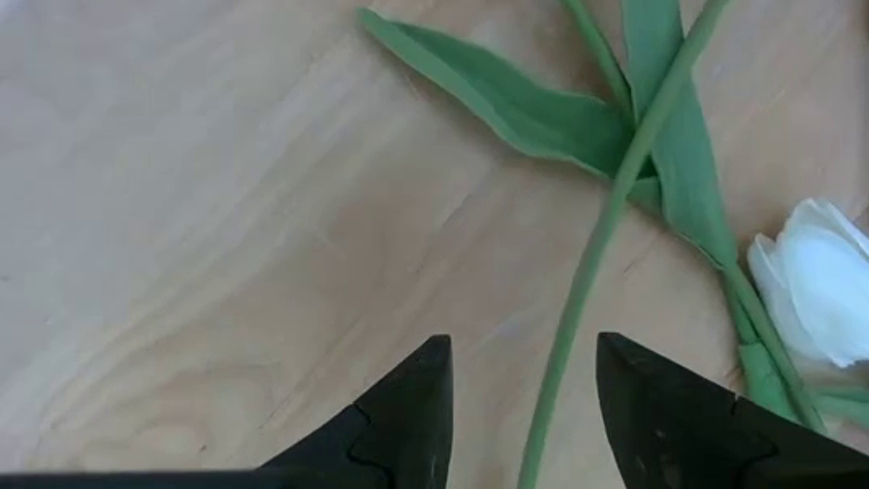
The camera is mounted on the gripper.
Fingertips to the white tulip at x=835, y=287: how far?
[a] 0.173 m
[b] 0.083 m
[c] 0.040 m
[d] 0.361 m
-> [b] 0.083 m
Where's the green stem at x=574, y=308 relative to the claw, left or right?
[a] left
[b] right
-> [b] right
